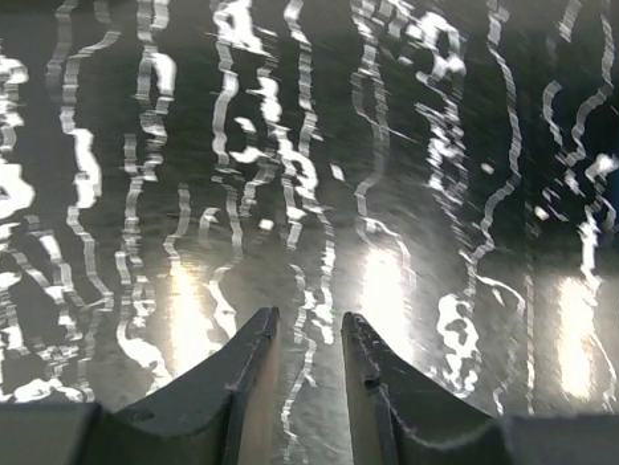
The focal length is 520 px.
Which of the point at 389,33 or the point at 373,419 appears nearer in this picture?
the point at 373,419

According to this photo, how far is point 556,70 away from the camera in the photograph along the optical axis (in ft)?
1.16

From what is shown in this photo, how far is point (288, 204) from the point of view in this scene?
352 millimetres

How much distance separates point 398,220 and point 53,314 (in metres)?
0.24

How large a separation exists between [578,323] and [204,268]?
263mm

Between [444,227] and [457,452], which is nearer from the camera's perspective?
[457,452]

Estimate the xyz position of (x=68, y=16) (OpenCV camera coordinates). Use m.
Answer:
(-0.159, -0.143, 0.349)

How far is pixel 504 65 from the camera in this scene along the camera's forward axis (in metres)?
0.35

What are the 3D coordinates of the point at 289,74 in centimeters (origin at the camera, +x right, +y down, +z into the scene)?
(-1.3, -10.5, 35.1)

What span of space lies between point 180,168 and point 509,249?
0.23 m

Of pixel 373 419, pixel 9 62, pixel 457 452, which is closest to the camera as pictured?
pixel 457 452

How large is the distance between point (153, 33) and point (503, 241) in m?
0.28

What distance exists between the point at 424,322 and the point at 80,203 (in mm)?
248

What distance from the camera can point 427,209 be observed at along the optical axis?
1.159 feet

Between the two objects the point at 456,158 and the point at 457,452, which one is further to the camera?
the point at 456,158

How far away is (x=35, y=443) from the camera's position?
3.3 cm

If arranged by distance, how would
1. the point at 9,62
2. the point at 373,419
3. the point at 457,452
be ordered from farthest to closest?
1. the point at 9,62
2. the point at 373,419
3. the point at 457,452

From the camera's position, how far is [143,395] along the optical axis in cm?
35.1

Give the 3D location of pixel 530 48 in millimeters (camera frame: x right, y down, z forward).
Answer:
(151, -125, 354)

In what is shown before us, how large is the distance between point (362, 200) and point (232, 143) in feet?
0.31

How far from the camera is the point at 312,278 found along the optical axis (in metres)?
0.35

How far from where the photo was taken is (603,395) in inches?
14.00

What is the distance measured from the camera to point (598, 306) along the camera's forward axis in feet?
1.17
